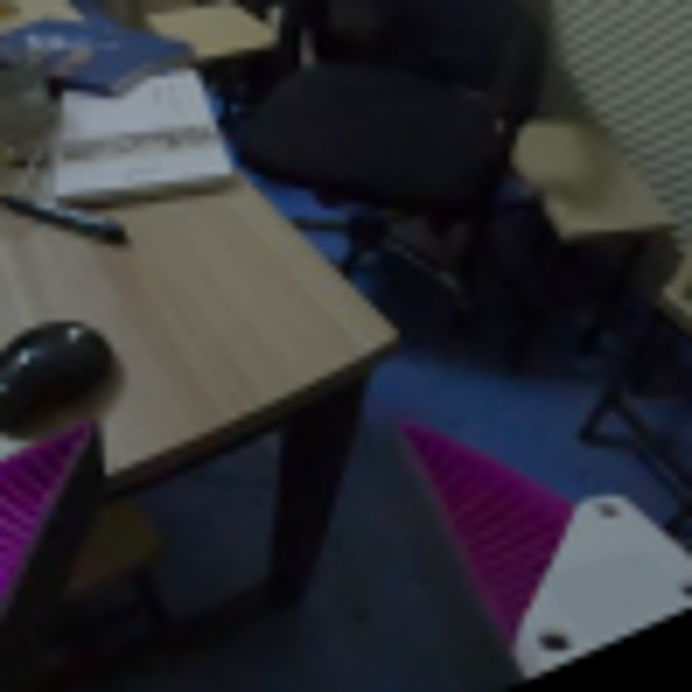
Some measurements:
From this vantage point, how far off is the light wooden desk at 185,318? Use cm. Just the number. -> 46.0
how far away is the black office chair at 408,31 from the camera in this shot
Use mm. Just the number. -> 1352
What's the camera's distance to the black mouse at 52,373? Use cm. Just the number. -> 38.1
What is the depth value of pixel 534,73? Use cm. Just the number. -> 99.3
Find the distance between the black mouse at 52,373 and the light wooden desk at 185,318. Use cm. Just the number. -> 11.6
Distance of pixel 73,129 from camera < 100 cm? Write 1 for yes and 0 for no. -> 1
